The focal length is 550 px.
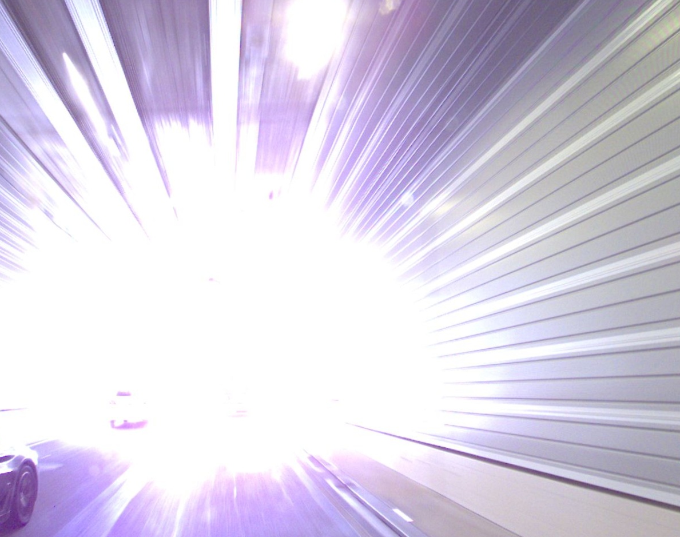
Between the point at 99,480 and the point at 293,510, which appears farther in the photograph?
the point at 99,480

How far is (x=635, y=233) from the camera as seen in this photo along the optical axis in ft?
14.1

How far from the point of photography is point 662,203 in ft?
13.4

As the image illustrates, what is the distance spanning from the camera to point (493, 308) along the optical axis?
6089 mm

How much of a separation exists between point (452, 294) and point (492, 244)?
1039 millimetres

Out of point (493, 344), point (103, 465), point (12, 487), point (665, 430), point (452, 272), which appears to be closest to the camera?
point (665, 430)

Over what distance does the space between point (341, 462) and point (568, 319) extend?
6.11m

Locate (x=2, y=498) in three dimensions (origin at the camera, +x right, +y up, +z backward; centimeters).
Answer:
(-328, -218, -461)

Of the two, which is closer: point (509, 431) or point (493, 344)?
point (509, 431)

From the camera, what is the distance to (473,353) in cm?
648

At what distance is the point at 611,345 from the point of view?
440 centimetres

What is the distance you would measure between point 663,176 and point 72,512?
20.2 feet

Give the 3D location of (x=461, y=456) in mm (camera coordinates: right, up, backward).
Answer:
(1377, -2184, -6663)

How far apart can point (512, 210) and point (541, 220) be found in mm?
509

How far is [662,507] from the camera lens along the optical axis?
387 cm

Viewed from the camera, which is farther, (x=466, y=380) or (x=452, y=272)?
(x=452, y=272)

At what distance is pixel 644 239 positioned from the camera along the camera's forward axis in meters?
4.21

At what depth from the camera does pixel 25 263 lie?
14.4 meters

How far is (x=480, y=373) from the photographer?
630 centimetres

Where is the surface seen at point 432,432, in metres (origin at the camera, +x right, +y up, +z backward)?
(1.17, -2.14, -7.47)

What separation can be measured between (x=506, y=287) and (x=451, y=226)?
158 centimetres

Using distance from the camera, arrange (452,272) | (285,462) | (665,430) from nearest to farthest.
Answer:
(665,430), (452,272), (285,462)

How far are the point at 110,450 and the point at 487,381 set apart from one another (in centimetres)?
859
